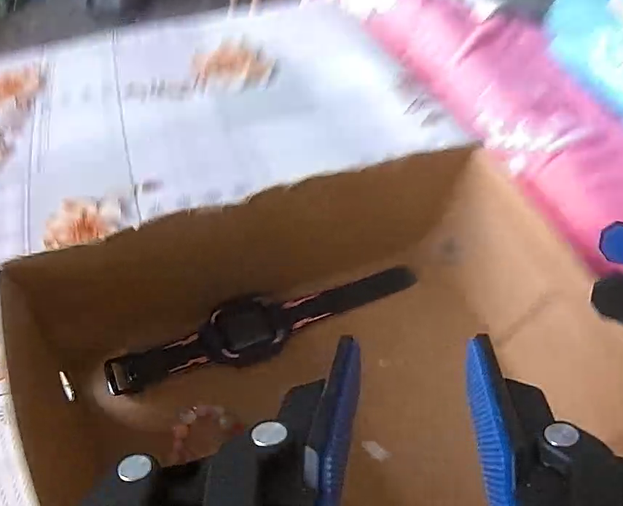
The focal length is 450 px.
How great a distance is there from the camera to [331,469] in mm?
75

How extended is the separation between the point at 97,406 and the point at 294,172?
259 millimetres

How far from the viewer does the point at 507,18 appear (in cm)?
64.9

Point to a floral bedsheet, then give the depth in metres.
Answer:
(130,117), 0.419 metres

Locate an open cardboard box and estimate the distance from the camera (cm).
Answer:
(334, 219), 28.8 cm

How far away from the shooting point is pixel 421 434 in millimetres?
280

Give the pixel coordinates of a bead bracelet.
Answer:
(196, 421)

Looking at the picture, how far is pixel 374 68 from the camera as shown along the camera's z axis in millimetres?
509

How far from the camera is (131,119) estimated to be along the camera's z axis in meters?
0.42

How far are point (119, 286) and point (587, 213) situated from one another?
428 millimetres

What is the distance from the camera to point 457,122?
1.542ft

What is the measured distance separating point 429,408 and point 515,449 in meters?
0.24

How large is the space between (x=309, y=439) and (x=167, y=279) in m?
0.20

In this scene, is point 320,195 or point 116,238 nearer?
point 116,238

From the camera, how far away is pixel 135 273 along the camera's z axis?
0.24 m

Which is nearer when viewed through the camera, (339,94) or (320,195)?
(320,195)

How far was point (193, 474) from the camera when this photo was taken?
3.03 inches

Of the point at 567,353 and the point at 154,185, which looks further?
the point at 154,185

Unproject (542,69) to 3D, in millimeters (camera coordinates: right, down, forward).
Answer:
(341, -284, 575)

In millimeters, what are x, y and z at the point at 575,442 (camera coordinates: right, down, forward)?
(46, 36, 66)
